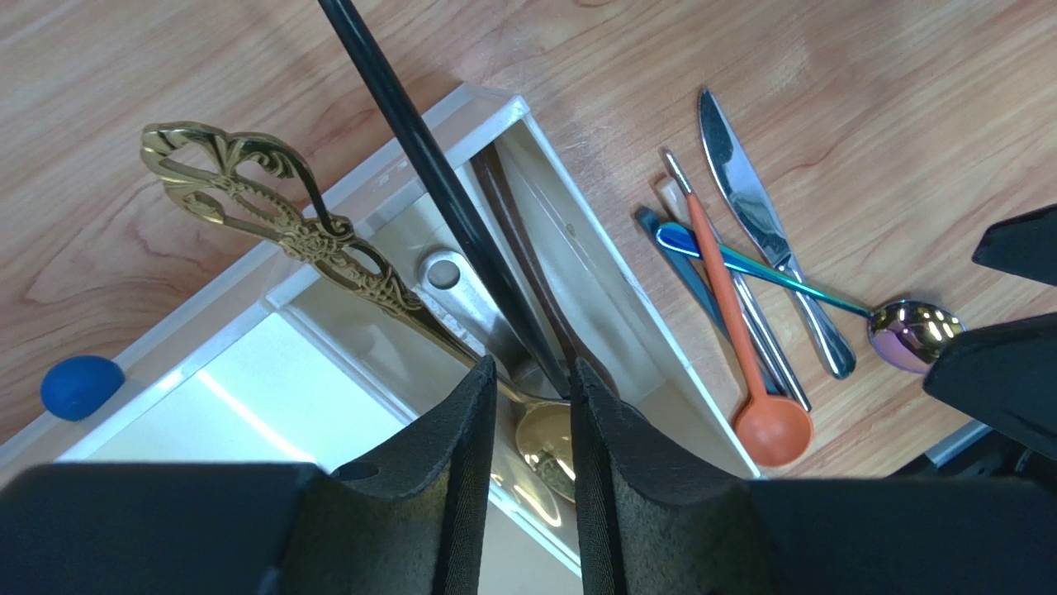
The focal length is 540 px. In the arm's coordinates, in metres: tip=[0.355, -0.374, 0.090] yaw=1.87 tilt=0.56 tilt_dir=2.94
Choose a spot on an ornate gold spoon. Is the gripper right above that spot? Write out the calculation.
Ornate gold spoon: at (310, 230)
Spot straight below the gripper: (483, 283)
Offset right in the picture ~ -0.053 m
Offset up in the picture ~ 0.042 m
Picture right, in the arm's axes = (cos(yaw), sin(yaw)) = (cos(1.87), sin(1.87)) = (-0.295, 0.956)
Picture up, in the arm's axes = (-sin(yaw), cos(yaw)) = (-0.956, -0.295)
Move = offset right * picture right + offset up * picture up = -0.053 * (-0.295, 0.956) + 0.042 * (-0.956, -0.295) = (-0.025, -0.063) m
New position = tip + move = (0.355, -0.374) + (-0.025, -0.063) = (0.330, -0.437) m
Length of the move = sqrt((-0.025)**2 + (-0.063)**2) = 0.068 m
Lined up (within 0.02 m)? 0.068 >= 0.02, so no
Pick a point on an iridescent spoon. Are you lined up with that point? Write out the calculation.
Iridescent spoon: at (912, 333)
Spot straight below the gripper: (483, 283)
Offset right in the picture ~ 0.226 m
Offset up in the picture ~ -0.047 m
Picture right, in the arm's axes = (cos(yaw), sin(yaw)) = (cos(1.87), sin(1.87)) = (-0.295, 0.956)
Picture up, in the arm's axes = (-sin(yaw), cos(yaw)) = (-0.956, -0.295)
Move = offset right * picture right + offset up * picture up = 0.226 * (-0.295, 0.956) + (-0.047) * (-0.956, -0.295) = (-0.022, 0.230) m
New position = tip + move = (0.355, -0.374) + (-0.022, 0.230) = (0.333, -0.144) m
Length of the move = sqrt((-0.022)**2 + 0.230**2) = 0.231 m
Lined up (within 0.02 m)? 0.231 >= 0.02, so no
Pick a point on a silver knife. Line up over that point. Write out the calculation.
Silver knife: at (757, 211)
Spot straight below the gripper: (483, 283)
Offset right in the picture ~ 0.124 m
Offset up in the picture ~ 0.022 m
Picture right, in the arm's axes = (cos(yaw), sin(yaw)) = (cos(1.87), sin(1.87)) = (-0.295, 0.956)
Picture up, in the arm's axes = (-sin(yaw), cos(yaw)) = (-0.956, -0.295)
Move = offset right * picture right + offset up * picture up = 0.124 * (-0.295, 0.956) + 0.022 * (-0.956, -0.295) = (-0.058, 0.112) m
New position = tip + move = (0.355, -0.374) + (-0.058, 0.112) = (0.297, -0.262) m
Length of the move = sqrt((-0.058)**2 + 0.112**2) = 0.126 m
Lined up to begin with (within 0.02 m)? 0.126 >= 0.02, so no
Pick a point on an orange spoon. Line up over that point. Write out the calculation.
Orange spoon: at (746, 359)
Spot straight below the gripper: (483, 283)
Offset right in the picture ~ 0.126 m
Offset up in the picture ~ -0.049 m
Picture right, in the arm's axes = (cos(yaw), sin(yaw)) = (cos(1.87), sin(1.87)) = (-0.295, 0.956)
Picture up, in the arm's axes = (-sin(yaw), cos(yaw)) = (-0.956, -0.295)
Move = offset right * picture right + offset up * picture up = 0.126 * (-0.295, 0.956) + (-0.049) * (-0.956, -0.295) = (0.010, 0.135) m
New position = tip + move = (0.355, -0.374) + (0.010, 0.135) = (0.365, -0.239) m
Length of the move = sqrt(0.010**2 + 0.135**2) = 0.135 m
Lined up to begin with (within 0.02 m)? 0.135 >= 0.02, so no
